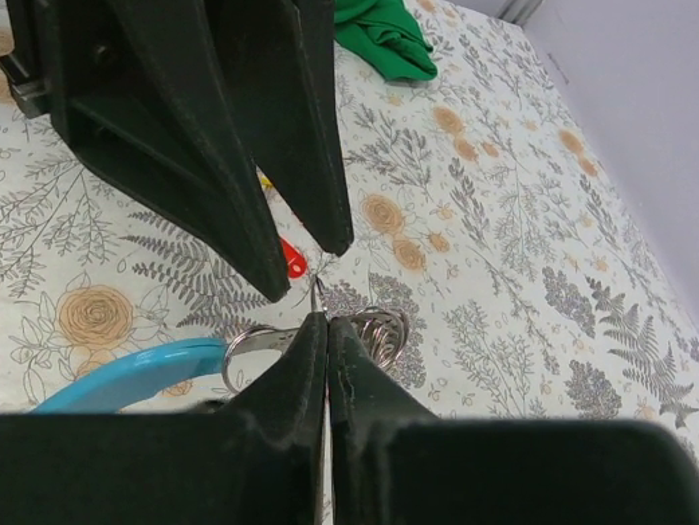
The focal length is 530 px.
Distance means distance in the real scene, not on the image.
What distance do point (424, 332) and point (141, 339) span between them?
0.655 feet

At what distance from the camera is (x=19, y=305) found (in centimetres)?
27.2

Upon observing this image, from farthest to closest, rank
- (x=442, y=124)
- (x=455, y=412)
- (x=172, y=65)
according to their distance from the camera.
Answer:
(x=442, y=124) → (x=455, y=412) → (x=172, y=65)

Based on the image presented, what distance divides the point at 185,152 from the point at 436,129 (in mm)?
433

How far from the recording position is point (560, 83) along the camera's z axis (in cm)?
74.6

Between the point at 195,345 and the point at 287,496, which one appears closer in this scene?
the point at 287,496

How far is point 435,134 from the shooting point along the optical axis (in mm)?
535

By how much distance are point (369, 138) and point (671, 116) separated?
39.1 centimetres

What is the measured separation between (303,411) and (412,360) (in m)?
0.300

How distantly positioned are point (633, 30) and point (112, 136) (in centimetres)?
70.8

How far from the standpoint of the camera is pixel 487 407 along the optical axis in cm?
38.3

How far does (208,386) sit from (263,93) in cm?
19.4

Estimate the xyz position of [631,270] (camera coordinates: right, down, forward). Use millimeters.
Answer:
(302, 9, 572)

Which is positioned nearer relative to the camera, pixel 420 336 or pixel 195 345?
pixel 195 345

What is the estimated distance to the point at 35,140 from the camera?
326 mm

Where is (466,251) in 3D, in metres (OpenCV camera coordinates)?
(0.101, -0.009, 0.462)

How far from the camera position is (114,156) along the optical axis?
0.523ft

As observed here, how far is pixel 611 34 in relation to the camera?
0.691 meters

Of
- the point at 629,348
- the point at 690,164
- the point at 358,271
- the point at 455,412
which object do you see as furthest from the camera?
the point at 690,164

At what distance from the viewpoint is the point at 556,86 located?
28.90 inches

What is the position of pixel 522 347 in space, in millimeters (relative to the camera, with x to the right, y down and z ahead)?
(140, 69, 431)

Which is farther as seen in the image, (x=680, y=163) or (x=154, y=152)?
(x=680, y=163)

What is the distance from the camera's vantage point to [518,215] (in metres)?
0.526
